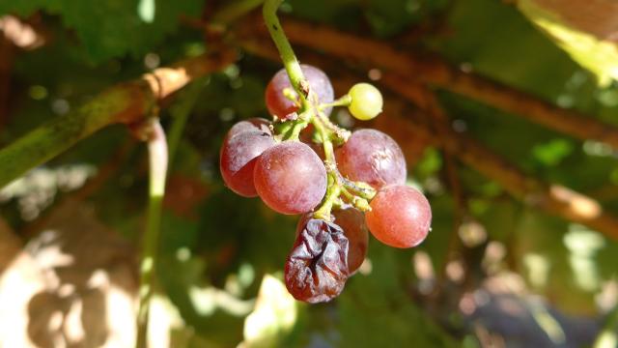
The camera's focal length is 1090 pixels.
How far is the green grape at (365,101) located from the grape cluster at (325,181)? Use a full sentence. Measured in 3D, the distance from the green grape at (365,101) to the grape cluster at (325,181) is 3 centimeters.
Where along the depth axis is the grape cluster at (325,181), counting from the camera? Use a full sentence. The grape cluster at (325,181) lies at roughly 23 centimeters from the camera.
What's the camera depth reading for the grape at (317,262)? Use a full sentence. In camera coordinates, the grape at (317,262) has a depth of 23 centimeters.
